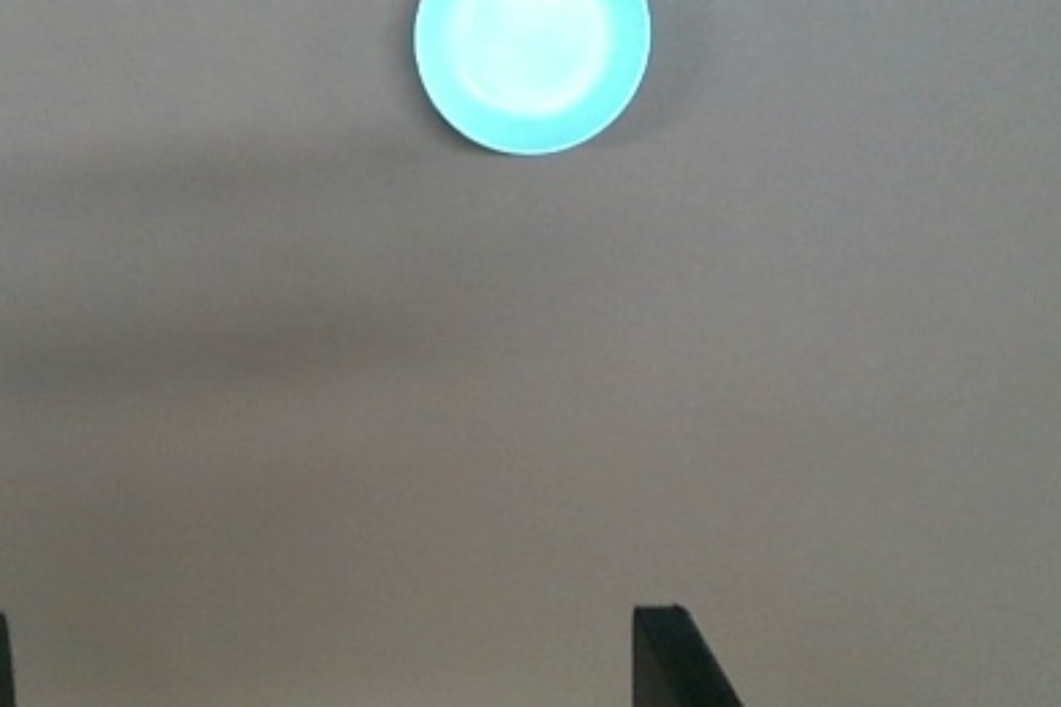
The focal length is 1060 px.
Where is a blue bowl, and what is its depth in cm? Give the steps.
Location: (534, 20)
Opposite edges: (414, 35), (648, 35)
Span in the image = 648 - 414 = 234 px
Real span ≈ 12.2 cm
Distance = focal length * real span / span in the image = 1060 * 12.2 / 234 = 55.3 cm
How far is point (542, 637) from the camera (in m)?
0.66
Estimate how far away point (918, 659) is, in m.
0.64
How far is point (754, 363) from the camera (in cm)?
60.6
